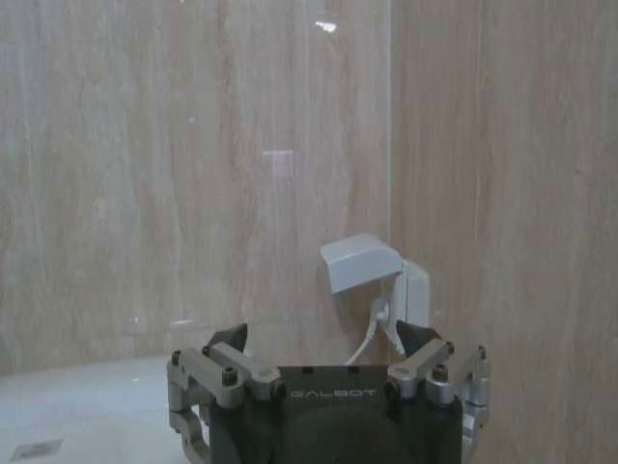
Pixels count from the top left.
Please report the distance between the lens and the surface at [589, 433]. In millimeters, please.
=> Around 260 millimeters.
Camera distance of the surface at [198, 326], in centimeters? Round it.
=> Around 51 centimeters.
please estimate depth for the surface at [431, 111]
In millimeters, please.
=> Around 493 millimeters.
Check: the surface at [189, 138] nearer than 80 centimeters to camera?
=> Yes.
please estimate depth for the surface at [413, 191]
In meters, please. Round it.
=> Around 0.54 meters.
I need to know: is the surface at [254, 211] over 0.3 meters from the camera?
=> Yes.
